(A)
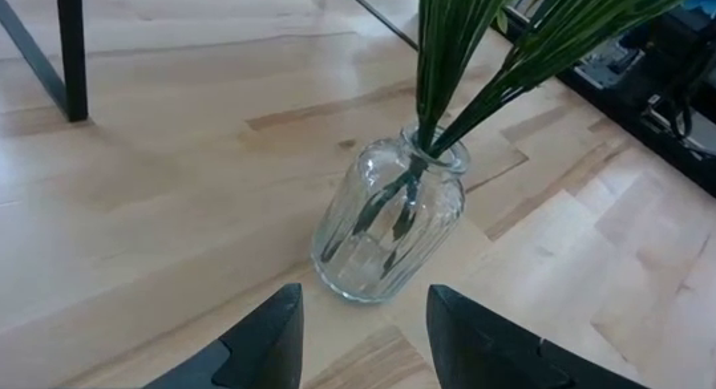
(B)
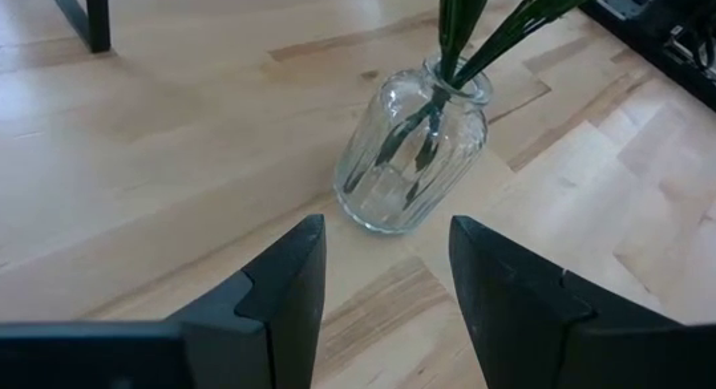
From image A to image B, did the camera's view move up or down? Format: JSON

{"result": "down"}

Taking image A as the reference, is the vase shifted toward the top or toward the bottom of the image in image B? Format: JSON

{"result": "toward the top"}

